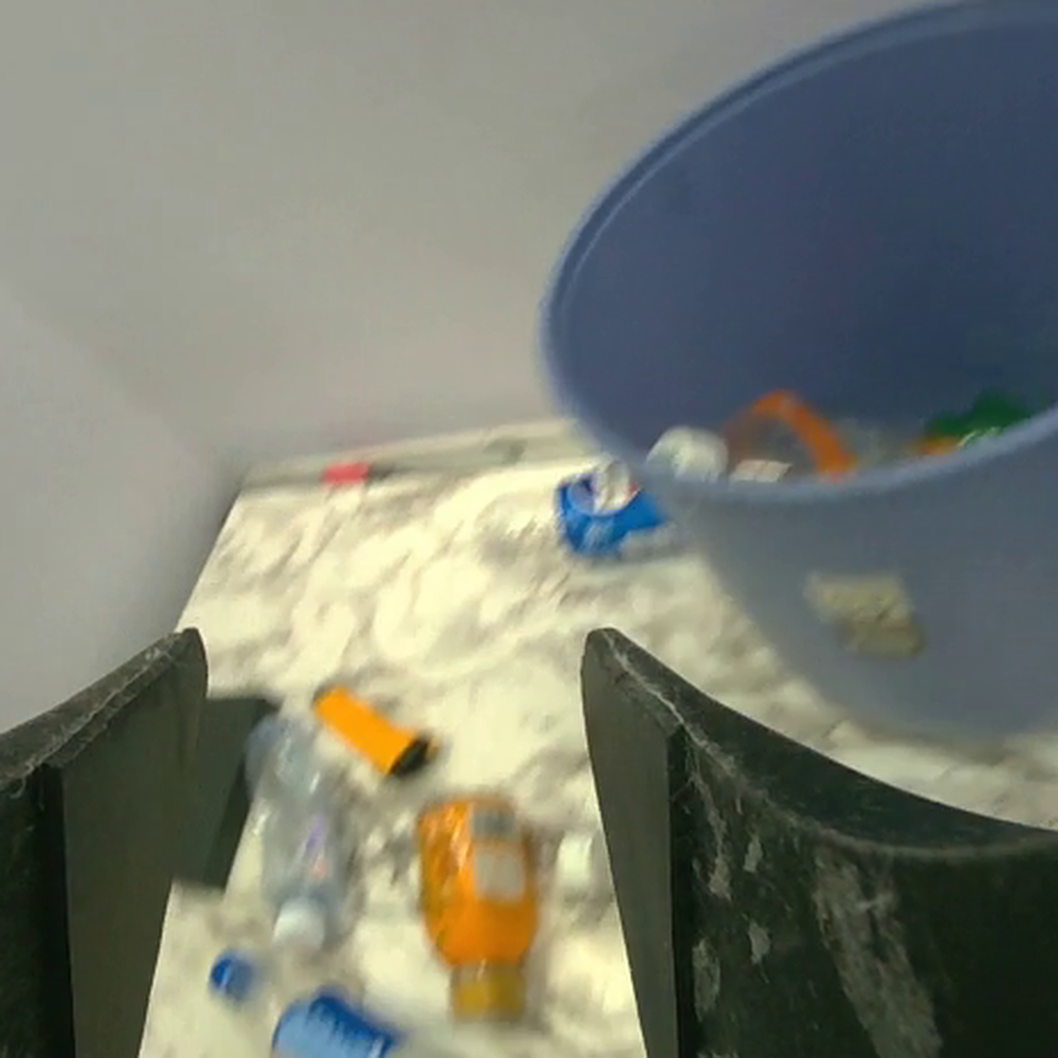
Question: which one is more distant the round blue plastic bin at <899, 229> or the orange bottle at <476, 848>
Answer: orange bottle

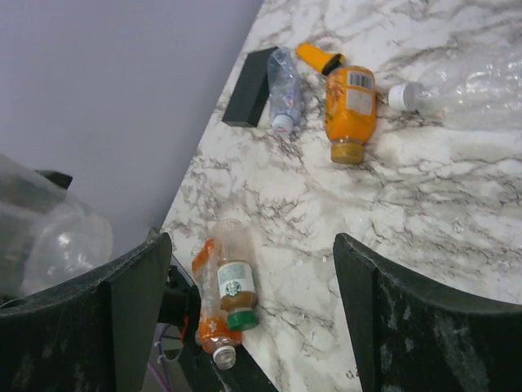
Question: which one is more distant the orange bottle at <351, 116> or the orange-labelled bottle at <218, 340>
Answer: orange-labelled bottle

